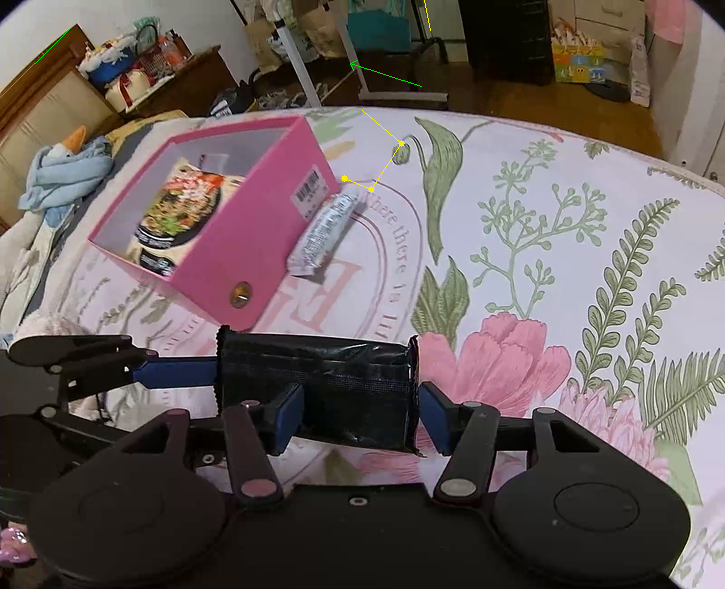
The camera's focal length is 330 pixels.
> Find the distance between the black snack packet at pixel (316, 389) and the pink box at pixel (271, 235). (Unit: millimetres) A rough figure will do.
194 mm
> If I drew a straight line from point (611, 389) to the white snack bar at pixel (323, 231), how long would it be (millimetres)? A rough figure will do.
286 mm
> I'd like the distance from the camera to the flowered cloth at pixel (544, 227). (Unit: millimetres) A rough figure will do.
270 mm
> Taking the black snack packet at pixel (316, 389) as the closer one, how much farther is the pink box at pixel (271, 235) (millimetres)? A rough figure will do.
148 mm
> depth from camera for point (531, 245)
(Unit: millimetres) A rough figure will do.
267 mm
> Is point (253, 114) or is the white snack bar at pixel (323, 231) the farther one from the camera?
point (253, 114)
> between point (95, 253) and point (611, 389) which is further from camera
point (95, 253)
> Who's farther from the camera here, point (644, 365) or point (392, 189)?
point (392, 189)
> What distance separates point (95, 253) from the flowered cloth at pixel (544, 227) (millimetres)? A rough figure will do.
783 mm
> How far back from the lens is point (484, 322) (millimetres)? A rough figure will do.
250 mm
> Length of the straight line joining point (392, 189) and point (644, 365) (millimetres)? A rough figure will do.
297 mm
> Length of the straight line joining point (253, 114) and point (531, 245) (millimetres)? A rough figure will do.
619 mm
